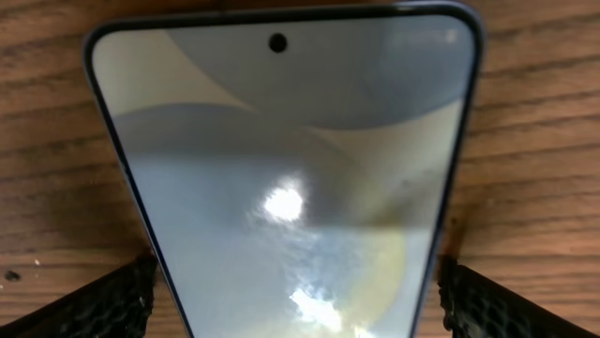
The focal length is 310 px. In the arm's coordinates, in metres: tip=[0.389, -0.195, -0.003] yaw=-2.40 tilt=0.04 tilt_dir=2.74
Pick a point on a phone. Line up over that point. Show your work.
Phone: pixel (284, 113)
Spot straight below the gripper: (297, 277)
Gap right in the picture ≈ -0.002 m
Gap up in the picture ≈ 0.055 m
Picture right, in the arm's axes = (cos(yaw), sin(yaw)) = (cos(-2.40), sin(-2.40)) = (-0.737, -0.675)
Picture up, in the arm's axes = (-sin(yaw), cos(yaw)) = (0.675, -0.737)
Move = gap right × picture right + gap up × picture up = -0.002 × (-0.737, -0.675) + 0.055 × (0.675, -0.737) = (0.039, -0.039) m
Goal = tip + move = (0.389, -0.195) + (0.039, -0.039) = (0.428, -0.234) m
Distance to move = √(0.039² + (-0.039)²) = 0.055 m
Lined up to begin with (within 0.02 m)? 0.055 ≥ 0.02, so no
